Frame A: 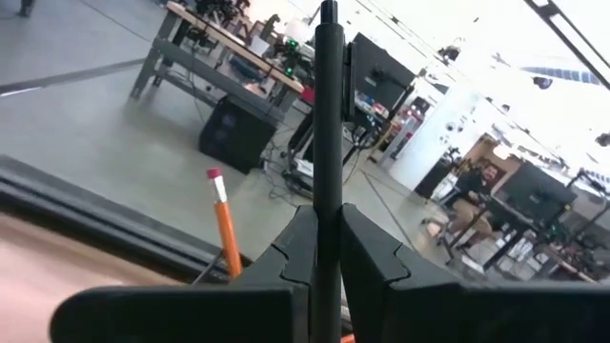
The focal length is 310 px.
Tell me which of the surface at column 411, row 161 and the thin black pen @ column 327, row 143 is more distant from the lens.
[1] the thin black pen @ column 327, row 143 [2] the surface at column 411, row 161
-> [2] the surface at column 411, row 161
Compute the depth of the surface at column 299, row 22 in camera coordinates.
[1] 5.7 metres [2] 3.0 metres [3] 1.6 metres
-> [2] 3.0 metres
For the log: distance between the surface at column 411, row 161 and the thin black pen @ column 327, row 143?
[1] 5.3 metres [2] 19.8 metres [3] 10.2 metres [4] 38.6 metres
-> [1] 5.3 metres
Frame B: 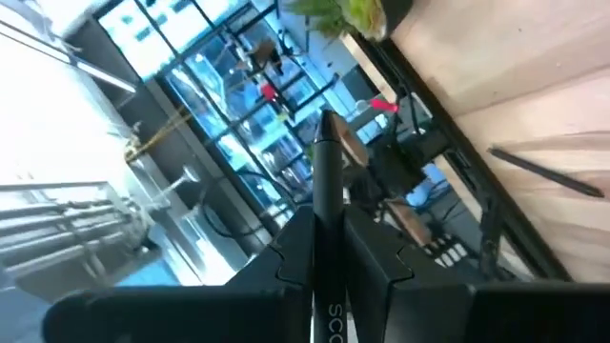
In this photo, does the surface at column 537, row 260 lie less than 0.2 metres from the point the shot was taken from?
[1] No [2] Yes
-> [1] No
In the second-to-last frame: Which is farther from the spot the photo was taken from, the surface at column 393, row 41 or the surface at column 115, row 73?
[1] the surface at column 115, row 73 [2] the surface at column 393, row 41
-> [2] the surface at column 393, row 41
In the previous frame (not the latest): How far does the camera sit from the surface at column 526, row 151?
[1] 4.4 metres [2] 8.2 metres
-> [1] 4.4 metres
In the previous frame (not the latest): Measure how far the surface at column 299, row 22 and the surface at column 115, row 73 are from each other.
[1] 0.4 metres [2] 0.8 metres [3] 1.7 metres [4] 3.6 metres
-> [3] 1.7 metres
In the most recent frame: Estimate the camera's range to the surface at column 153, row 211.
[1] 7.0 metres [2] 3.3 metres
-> [2] 3.3 metres
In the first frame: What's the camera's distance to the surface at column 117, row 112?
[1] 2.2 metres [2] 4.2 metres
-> [1] 2.2 metres
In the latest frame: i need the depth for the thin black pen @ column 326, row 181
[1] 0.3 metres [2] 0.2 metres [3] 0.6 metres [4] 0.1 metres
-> [4] 0.1 metres
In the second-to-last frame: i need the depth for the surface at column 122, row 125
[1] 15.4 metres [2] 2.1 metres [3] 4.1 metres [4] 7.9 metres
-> [2] 2.1 metres
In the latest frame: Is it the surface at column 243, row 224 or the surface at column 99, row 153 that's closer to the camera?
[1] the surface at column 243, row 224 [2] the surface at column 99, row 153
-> [2] the surface at column 99, row 153
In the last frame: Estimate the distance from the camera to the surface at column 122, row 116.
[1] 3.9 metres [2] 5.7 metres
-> [1] 3.9 metres
